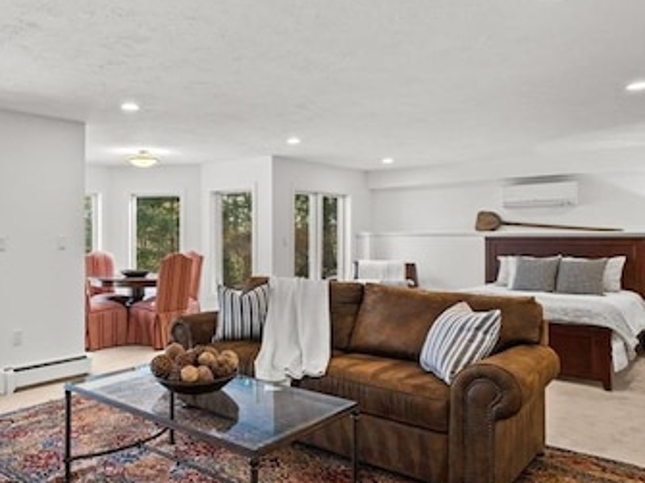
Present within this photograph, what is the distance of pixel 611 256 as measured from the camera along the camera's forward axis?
6.95 metres

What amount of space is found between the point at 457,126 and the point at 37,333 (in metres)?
4.14

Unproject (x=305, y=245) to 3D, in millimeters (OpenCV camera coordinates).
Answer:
(-297, 51, 8110)

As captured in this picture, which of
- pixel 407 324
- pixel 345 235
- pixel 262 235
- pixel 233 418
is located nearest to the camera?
pixel 233 418

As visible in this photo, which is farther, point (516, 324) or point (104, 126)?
point (104, 126)

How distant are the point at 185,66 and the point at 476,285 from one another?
18.3 feet

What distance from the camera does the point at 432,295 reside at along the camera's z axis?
150 inches

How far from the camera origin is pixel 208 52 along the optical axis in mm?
3078

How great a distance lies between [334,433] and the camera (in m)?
3.15

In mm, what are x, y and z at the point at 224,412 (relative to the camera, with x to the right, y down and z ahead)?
(-446, 759, 2475)

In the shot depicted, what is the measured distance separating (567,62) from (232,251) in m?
5.16

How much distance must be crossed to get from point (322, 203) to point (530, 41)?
17.4 ft

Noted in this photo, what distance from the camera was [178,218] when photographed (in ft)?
26.6

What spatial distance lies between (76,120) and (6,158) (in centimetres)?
71

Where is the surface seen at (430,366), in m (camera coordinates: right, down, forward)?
(0.55, 0.67, 3.22)

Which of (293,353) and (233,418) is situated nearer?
(233,418)

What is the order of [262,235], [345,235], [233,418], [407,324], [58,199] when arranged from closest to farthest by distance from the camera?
[233,418] → [407,324] → [58,199] → [262,235] → [345,235]

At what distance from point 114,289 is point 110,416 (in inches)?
133

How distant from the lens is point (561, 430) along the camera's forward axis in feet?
13.1

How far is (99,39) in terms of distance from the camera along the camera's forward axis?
274cm

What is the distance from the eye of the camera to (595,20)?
2939 millimetres

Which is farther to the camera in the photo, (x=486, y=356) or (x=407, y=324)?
(x=407, y=324)

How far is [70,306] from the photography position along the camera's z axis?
4.63 meters
